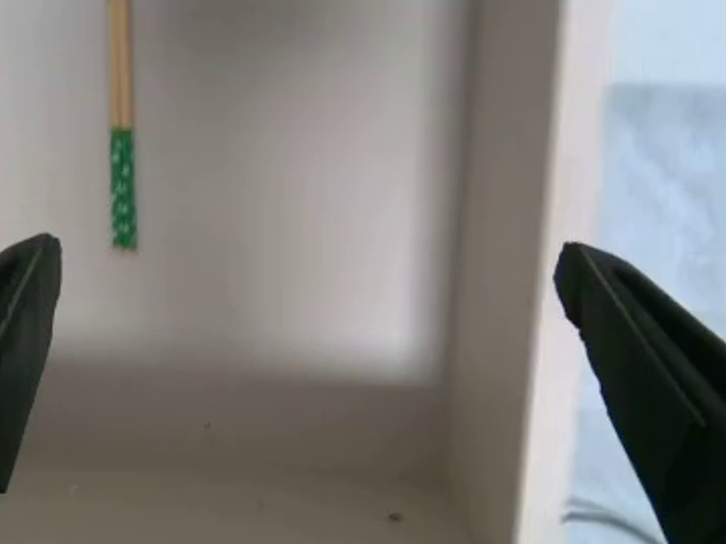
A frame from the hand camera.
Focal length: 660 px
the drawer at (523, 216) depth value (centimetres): 29
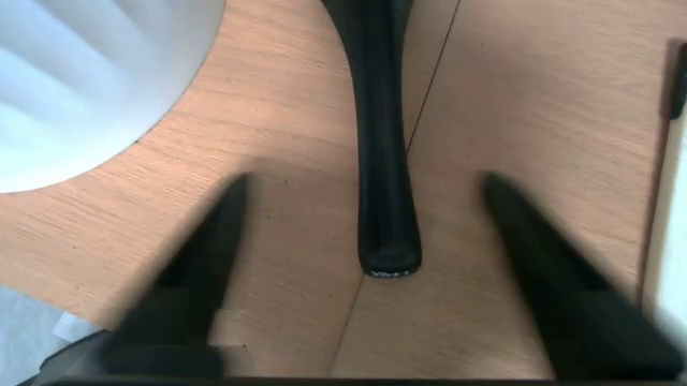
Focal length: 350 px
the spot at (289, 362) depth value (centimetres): 13
